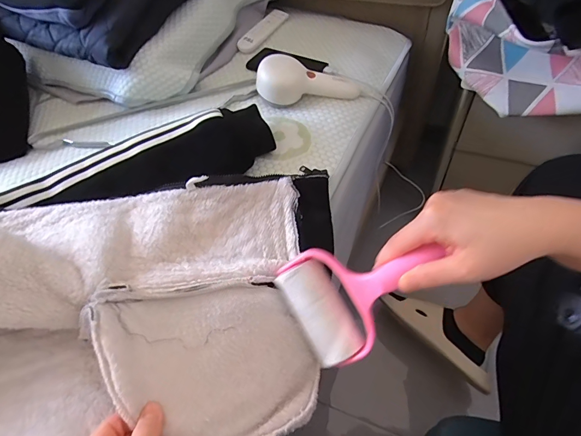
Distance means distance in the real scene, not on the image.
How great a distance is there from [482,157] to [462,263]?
573 mm

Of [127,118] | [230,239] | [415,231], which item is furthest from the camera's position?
[127,118]

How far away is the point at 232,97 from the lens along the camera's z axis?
2.076ft

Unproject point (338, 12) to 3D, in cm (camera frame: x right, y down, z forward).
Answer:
(10.6, -45.3, 80.6)

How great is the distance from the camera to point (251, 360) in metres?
0.350

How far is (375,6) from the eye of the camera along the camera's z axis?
2.499 feet

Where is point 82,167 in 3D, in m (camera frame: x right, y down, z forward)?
(-0.291, -0.071, 0.511)

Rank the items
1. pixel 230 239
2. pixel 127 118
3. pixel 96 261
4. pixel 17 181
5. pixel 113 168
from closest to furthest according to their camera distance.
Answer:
pixel 96 261 → pixel 230 239 → pixel 113 168 → pixel 17 181 → pixel 127 118

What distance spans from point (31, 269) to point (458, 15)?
2.393ft

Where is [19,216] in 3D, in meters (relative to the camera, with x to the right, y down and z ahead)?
(-0.322, -0.002, 0.435)

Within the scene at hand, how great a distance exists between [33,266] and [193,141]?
0.854 ft

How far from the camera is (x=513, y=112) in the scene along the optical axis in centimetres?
60.8

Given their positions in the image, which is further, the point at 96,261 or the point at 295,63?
the point at 295,63

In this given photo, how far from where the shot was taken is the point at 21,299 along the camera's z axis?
1.094 feet

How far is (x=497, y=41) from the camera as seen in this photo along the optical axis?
60.8 cm

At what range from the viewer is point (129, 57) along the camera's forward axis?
60.2 centimetres

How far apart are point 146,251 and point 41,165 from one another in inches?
12.74

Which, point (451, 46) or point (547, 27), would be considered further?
point (451, 46)

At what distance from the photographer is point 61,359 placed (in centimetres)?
35.7

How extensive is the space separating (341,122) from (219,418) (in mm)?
442

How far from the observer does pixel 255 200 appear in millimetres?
470

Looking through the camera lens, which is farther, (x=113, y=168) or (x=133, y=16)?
(x=133, y=16)

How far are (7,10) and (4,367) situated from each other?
2.012 feet
